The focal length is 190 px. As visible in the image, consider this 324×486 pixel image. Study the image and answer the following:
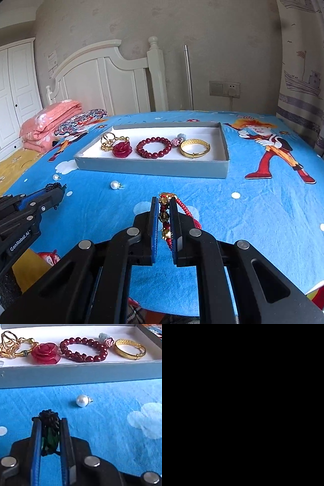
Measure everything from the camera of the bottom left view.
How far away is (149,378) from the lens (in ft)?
0.891

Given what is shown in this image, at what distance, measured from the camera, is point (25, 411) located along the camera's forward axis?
0.207 m

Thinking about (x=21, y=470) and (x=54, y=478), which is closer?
(x=21, y=470)

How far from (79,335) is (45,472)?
11.11 inches

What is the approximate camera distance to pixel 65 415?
210 mm

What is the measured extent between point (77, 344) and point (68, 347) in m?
0.021

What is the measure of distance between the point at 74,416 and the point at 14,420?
64 mm

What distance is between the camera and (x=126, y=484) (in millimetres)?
73

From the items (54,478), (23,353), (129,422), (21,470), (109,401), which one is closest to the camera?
(21,470)

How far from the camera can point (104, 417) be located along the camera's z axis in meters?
0.212

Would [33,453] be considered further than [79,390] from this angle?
No

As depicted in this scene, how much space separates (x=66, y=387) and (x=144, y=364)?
110 mm

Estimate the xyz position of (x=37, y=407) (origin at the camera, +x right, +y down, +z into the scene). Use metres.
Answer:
(-0.049, 0.003, 0.214)

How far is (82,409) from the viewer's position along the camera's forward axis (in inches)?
8.59

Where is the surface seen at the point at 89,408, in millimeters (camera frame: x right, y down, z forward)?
(10, 4, 221)

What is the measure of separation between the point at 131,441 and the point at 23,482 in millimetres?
142

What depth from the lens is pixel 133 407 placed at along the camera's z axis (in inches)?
8.96

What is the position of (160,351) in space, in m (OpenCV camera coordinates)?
(0.148, -0.092, 0.321)

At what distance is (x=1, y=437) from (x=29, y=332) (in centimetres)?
23.9

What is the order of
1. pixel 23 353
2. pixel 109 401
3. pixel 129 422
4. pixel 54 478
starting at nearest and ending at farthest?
pixel 54 478 → pixel 129 422 → pixel 109 401 → pixel 23 353

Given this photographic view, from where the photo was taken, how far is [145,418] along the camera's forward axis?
21.4cm

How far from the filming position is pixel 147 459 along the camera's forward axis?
0.570 feet

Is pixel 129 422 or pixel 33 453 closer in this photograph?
pixel 33 453
